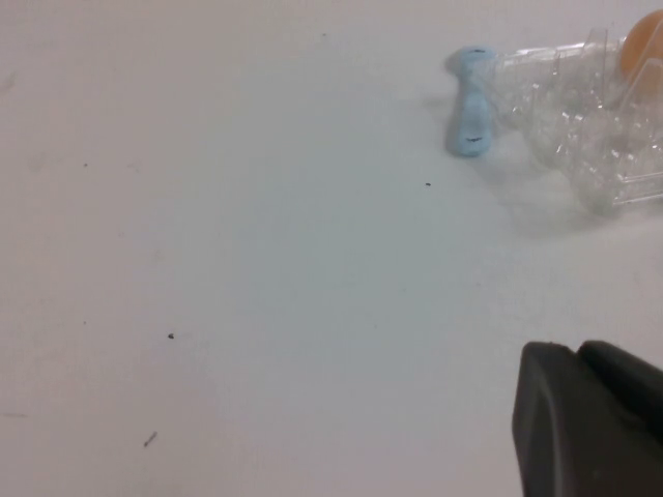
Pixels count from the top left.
Relative to the camera, point x=301, y=39 sits at a depth of 49 cm.
The distance from the camera to point x=642, y=455 is 7 cm.
Point x=279, y=341 is at a depth of 28 cm.
The distance from point x=279, y=341 to point x=631, y=442 is 21 cm.
Seen from the camera, point x=194, y=225 lies further off than point x=493, y=341 by about 6 cm.
The estimated depth of point x=136, y=371 from the camera is 27 cm.
Relative to the camera, point x=631, y=442 sits at a depth of 8 cm.
